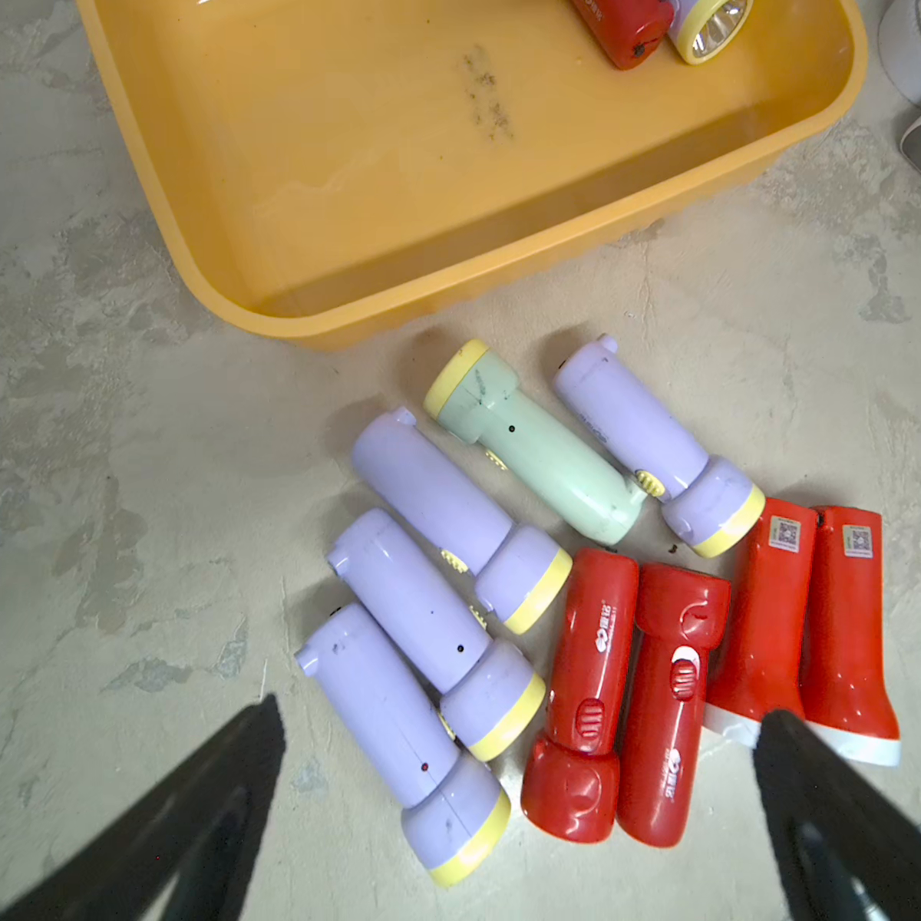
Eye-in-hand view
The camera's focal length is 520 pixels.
the red flashlight at [681, 599] camera distance ... 24.6 cm.
farther item, the outermost lilac flashlight at [447, 788] vs the yellow tray ... The yellow tray.
the yellow tray at [380, 155] / the outermost lilac flashlight at [447, 788] distance ... 31.4 cm.
the red flashlight at [681, 599]_width ... 3.4 cm.
